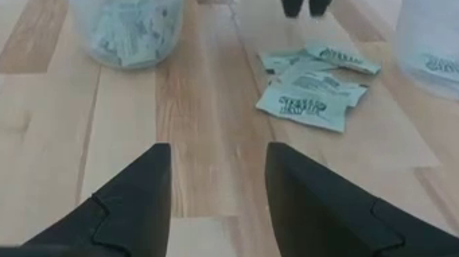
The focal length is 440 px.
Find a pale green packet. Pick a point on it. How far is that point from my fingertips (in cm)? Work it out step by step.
Where the fingertips would meet: pixel (220, 157), depth ≈ 10.9 cm
Pale green packet: pixel (315, 109), depth ≈ 31.0 cm
Ahead = object depth - fingertip depth = 31.0 - 10.9 = 20.1 cm
Right of the fingertips ≈ 8.7 cm
Down from the fingertips ≈ 0.0 cm
Total distance = √(ahead² + right² + down²) = √(20.1² + 8.7² + 0.0²) = 21.9 cm
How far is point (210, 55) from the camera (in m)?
0.37
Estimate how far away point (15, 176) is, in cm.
26.3
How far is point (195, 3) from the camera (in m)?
0.45
